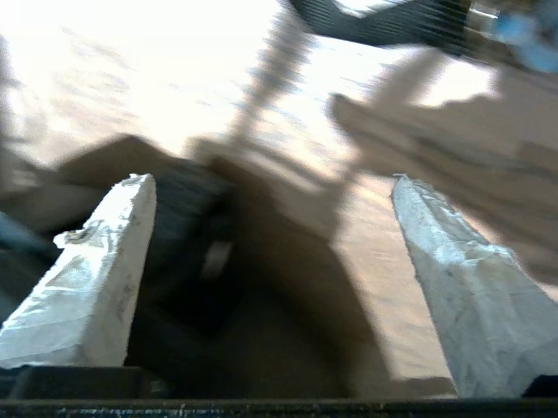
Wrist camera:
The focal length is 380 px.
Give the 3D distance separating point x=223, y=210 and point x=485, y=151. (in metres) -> It's about 0.202 m.
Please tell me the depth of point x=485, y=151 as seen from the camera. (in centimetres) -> 27.0 cm, roughly.
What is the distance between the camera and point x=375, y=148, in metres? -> Somewhere near 0.299 m.
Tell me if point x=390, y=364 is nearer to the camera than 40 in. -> Yes
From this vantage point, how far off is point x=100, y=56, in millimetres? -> Around 354 mm.
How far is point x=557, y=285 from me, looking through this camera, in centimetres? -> Somewhere near 30.1 cm.
